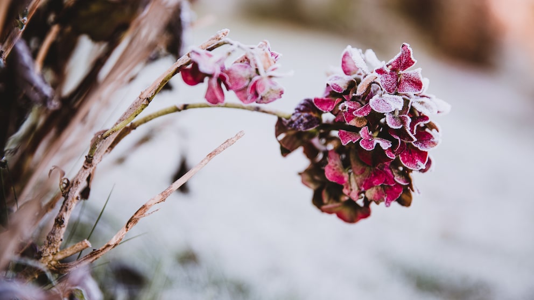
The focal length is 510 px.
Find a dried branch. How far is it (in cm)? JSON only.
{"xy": [105, 144], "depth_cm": 36.8}
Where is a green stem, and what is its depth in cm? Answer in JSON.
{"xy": [206, 106], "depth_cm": 36.5}
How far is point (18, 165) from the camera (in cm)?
50.4
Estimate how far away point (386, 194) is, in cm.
40.5
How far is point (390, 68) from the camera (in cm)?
37.9
